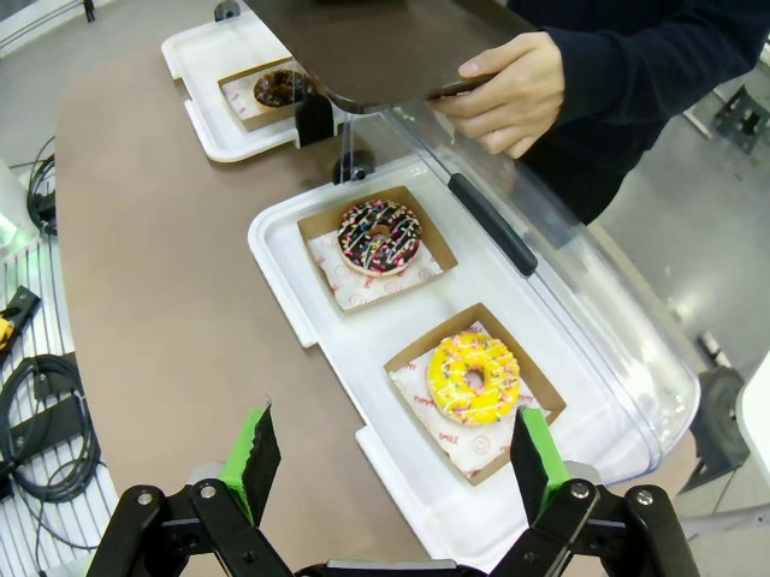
[INFO] the sprinkled donut @ column 380, row 233 width (real): 9.1 centimetres
[INFO] d(the yellow donut @ column 466, row 354, the brown cardboard box @ column 538, row 384): 8.4 centimetres
[INFO] camera-to-brown cardboard box @ column 538, row 384 distance: 42.1 centimetres
